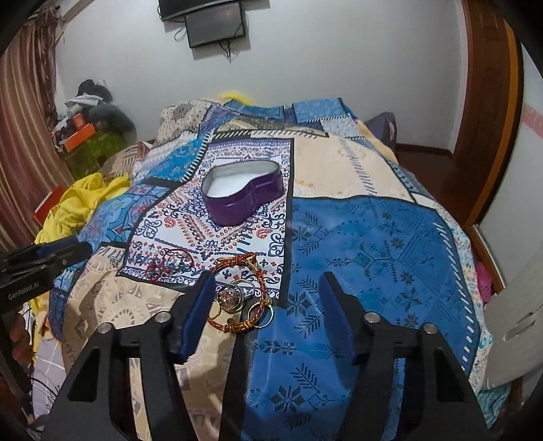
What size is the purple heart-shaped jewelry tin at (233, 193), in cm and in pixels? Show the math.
Real size: about 9.5 cm
Opposite edges: (203, 200), (283, 184)
Size in pixels = sqrt((283 - 203)^2 + (200 - 184)^2) = 82 px
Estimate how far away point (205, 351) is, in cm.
12.1
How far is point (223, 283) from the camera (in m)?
0.166
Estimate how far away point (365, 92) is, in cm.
122.9
